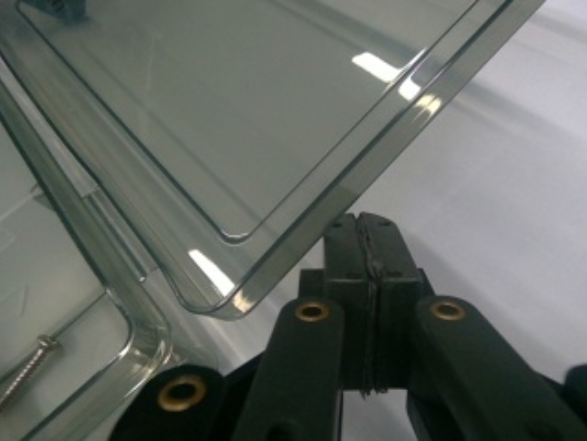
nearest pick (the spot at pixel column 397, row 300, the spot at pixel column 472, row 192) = The spot at pixel column 397, row 300
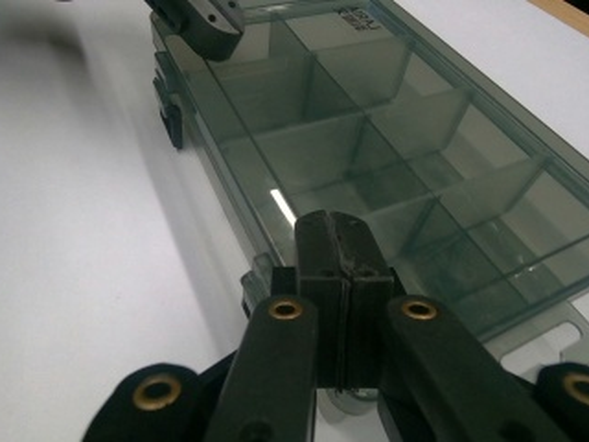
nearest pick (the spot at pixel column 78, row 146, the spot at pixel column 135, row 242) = The spot at pixel column 135, row 242
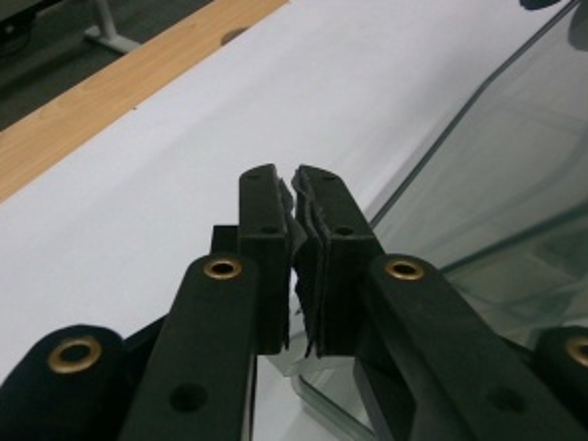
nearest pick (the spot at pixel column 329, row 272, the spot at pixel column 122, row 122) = The spot at pixel column 329, row 272
